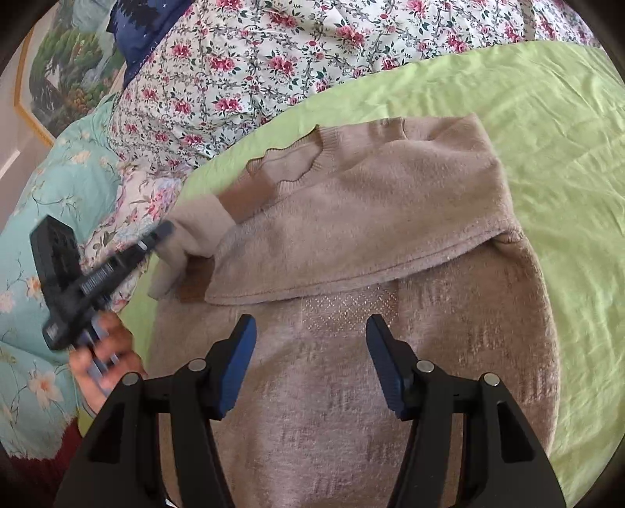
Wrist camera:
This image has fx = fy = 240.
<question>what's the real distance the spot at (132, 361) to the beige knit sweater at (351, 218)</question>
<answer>25.7 centimetres</answer>
